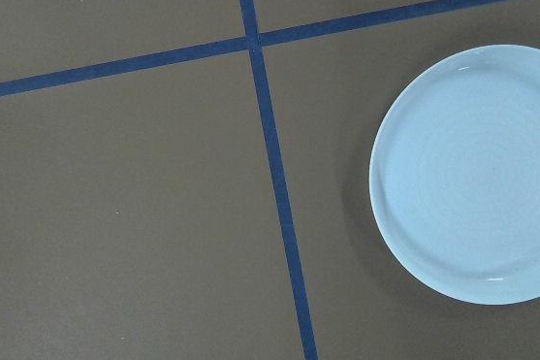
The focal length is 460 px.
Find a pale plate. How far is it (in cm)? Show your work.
Pixel: (461, 177)
Endpoints: (454, 54), (454, 298)
Apparent span = 298 - 54 = 244 px
Actual span: about 18.2 cm
Depth = focal length * actual span / apparent span = 460 * 18.2 / 244 = 34.3 cm
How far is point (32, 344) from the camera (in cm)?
35.9
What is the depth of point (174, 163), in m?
0.35
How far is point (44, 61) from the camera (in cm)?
34.5
